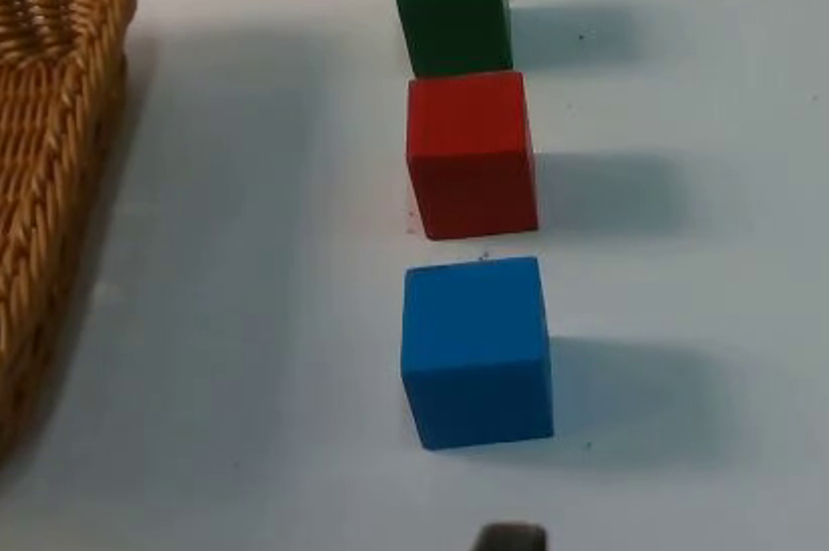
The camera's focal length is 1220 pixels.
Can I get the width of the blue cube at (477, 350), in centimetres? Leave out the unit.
4.9
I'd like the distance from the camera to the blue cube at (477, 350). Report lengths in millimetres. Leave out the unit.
414
